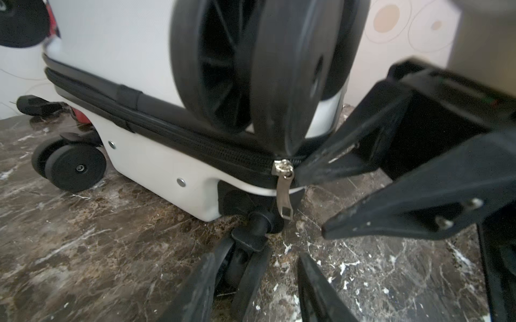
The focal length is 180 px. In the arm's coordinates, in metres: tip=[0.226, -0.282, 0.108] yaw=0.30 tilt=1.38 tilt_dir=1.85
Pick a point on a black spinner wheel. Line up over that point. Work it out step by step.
Black spinner wheel: pixel (76, 164)
Where the gripper would land: (249, 300)
Error right in the image: about -0.219 m
Error up in the image: about 0.129 m
Image right, in the arm's axes = (cos(yaw), sin(yaw)) = (cos(0.30), sin(0.30)) = (0.955, 0.296)
Image up, in the arm's axes = (-sin(yaw), cos(yaw)) = (-0.296, 0.955)
Move = error right * image right + error up * image up = -0.219 * (0.955, 0.296) + 0.129 * (-0.296, 0.955) = (-0.247, 0.058) m
Target = tip + move = (0.226, -0.282) + (-0.247, 0.058) = (-0.021, -0.224) m
Distance to move = sqrt((-0.247)^2 + 0.058^2) = 0.254 m
Lined up to begin with (within 0.02 m)? 0.254 >= 0.02, so no
